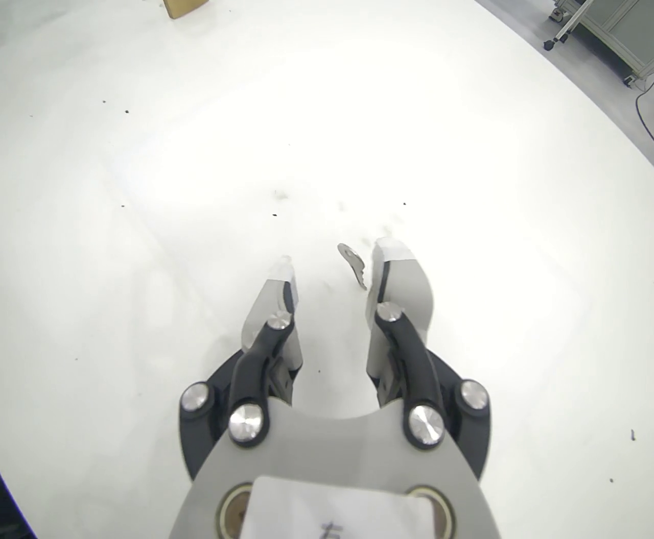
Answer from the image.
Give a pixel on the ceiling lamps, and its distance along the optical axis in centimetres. ceiling lamps not visible
how far between the spot at (521, 12) and the spot at (196, 311)
In centimetres, please. Leave out the unit. 283.3
Where in the image do you see a flat key, and how far from the camera (in centimetres)? (355, 267), 15.3 centimetres
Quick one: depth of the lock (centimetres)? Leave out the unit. not in view
